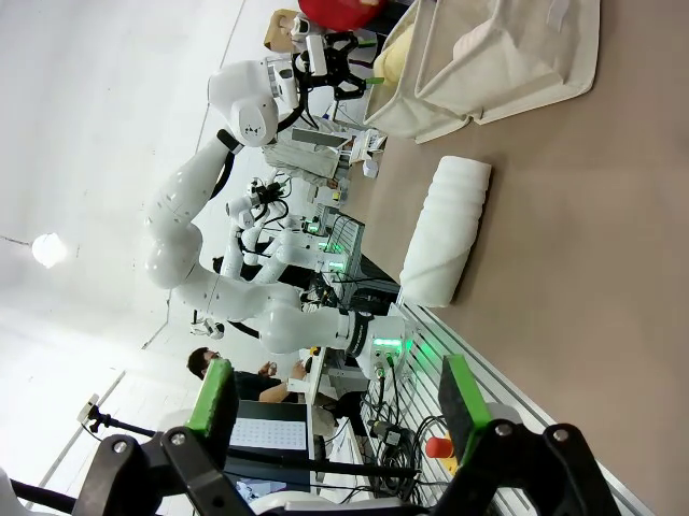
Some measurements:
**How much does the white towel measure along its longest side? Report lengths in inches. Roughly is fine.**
8

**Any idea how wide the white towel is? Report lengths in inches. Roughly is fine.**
3

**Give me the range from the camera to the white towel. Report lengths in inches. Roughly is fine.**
20

